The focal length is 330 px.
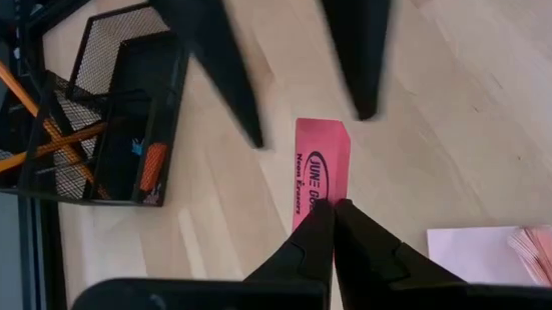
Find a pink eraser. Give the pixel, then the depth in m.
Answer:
(320, 162), 0.109 m

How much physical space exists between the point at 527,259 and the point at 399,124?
124mm

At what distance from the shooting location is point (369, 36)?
10.4 centimetres

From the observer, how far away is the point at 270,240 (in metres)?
0.268

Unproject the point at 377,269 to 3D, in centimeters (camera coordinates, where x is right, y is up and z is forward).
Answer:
(1.9, -2.2, 6.1)

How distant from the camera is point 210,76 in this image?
9.6cm

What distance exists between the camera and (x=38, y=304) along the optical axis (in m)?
0.325

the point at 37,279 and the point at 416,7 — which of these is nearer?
the point at 416,7

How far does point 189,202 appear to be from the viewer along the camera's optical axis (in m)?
0.311

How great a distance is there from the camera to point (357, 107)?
116 millimetres

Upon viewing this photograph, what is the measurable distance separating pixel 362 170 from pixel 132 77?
0.284 meters

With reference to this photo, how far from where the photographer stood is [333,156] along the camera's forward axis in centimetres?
10.6

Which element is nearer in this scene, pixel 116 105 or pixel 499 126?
pixel 499 126

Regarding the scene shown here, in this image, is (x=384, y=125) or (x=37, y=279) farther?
(x=37, y=279)

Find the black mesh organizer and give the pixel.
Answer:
[101,107]

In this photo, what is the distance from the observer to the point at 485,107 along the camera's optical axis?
233 millimetres

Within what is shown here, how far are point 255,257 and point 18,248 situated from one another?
27.4 cm

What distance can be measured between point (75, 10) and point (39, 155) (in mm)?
309

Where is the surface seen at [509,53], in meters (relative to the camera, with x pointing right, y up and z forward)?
(0.178, 0.078, 0.237)
